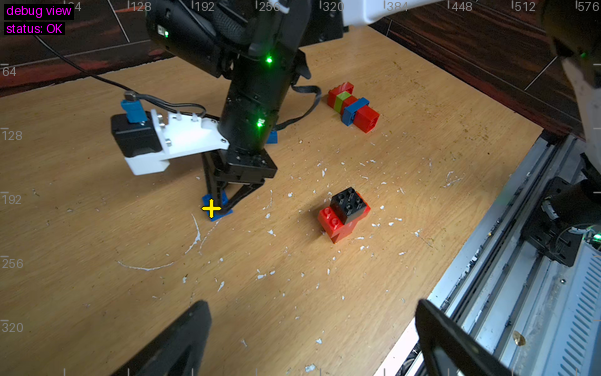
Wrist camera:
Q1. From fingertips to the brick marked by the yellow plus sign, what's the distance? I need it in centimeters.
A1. 23.7

